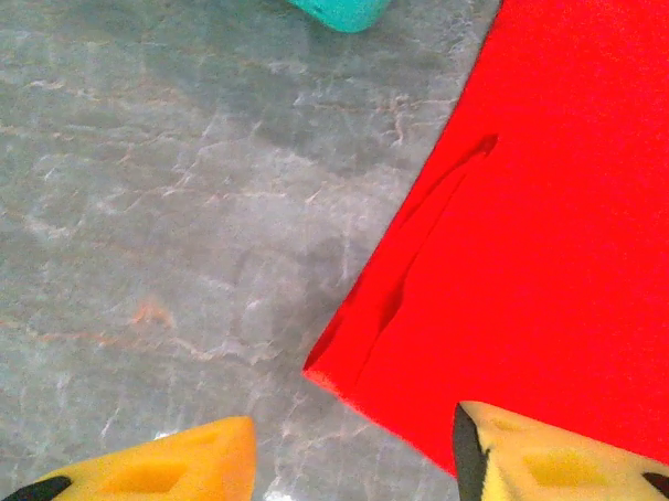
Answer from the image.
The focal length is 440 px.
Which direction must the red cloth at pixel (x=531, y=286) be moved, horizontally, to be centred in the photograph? left
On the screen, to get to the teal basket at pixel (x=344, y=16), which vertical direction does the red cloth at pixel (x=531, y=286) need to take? up
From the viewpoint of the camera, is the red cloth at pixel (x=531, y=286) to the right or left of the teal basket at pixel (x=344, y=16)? right
